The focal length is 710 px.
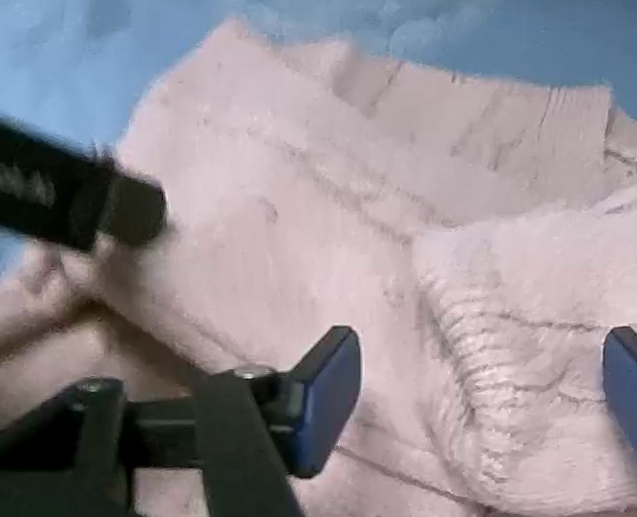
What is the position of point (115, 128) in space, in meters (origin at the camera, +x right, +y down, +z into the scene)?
(-0.094, -0.056, 0.312)

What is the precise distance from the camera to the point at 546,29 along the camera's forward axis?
39.4 centimetres

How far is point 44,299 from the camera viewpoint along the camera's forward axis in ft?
0.683

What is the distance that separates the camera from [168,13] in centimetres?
39.7

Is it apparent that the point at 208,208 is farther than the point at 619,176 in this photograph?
No

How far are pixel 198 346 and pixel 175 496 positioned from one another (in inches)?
1.66

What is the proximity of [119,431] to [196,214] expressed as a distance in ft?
0.462

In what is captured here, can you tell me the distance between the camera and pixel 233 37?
1.017 ft

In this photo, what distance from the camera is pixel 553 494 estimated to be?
0.133 metres

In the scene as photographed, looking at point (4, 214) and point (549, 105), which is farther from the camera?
point (549, 105)

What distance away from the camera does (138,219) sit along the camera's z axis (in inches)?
6.51

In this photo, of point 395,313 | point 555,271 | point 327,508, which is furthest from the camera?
point 395,313

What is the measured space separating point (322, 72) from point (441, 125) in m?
0.062

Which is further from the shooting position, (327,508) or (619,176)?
(619,176)

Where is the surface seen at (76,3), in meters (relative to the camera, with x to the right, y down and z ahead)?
(-0.158, -0.152, 0.410)

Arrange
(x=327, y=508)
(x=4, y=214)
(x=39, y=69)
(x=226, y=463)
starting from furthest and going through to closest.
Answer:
(x=39, y=69) → (x=327, y=508) → (x=4, y=214) → (x=226, y=463)

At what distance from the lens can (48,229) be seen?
143 mm

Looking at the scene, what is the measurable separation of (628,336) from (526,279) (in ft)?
0.127

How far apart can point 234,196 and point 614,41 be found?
28.1 cm

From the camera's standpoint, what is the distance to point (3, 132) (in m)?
0.135

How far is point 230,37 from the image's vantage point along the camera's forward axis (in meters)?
0.310

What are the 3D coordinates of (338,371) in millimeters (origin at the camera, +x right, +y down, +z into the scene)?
(3, 19, 122)

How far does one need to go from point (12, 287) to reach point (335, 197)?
112 mm
